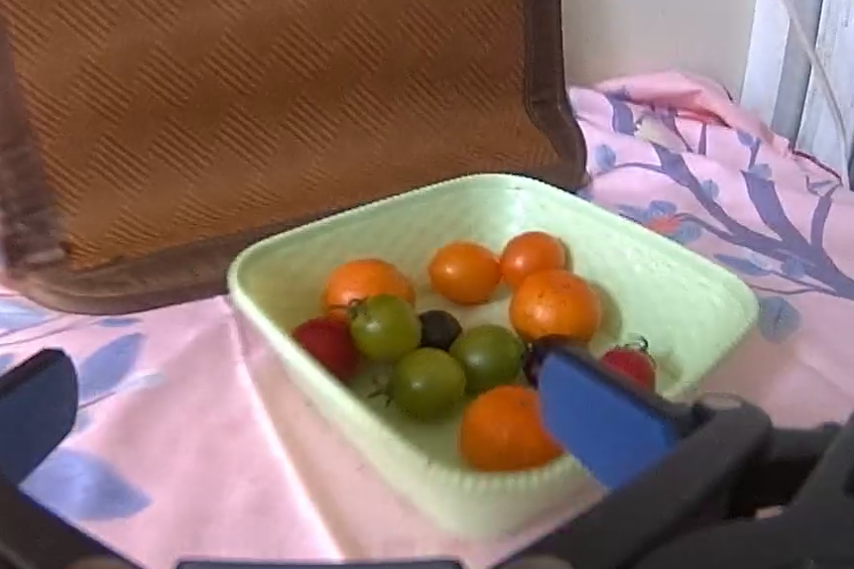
How wide is the green tomato at (429, 381) where the fingers would close on it? A rough figure will do.
0.03 m
how far is it the green tomato at (429, 381) to the pink cloth at (198, 453)
A rough figure will do.
0.09 m
What's the depth of the light green bowl in this frame? A rough figure will do.
0.29 m
